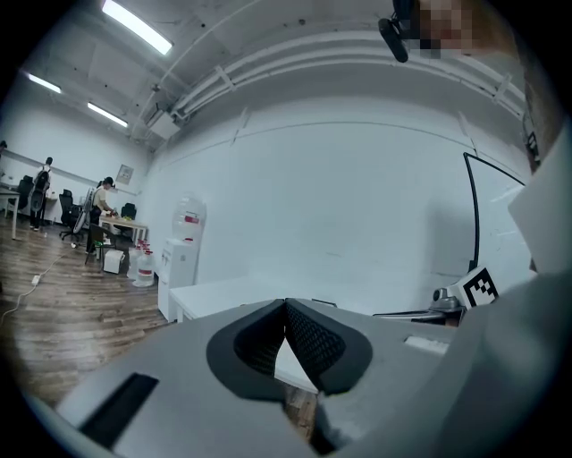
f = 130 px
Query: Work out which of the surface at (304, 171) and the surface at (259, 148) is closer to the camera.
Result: the surface at (304, 171)
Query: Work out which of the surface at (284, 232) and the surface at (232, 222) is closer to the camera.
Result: the surface at (284, 232)
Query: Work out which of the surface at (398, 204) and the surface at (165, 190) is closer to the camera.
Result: the surface at (398, 204)
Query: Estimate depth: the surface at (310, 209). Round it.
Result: about 93 centimetres
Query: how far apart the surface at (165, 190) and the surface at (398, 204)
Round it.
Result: about 333 centimetres
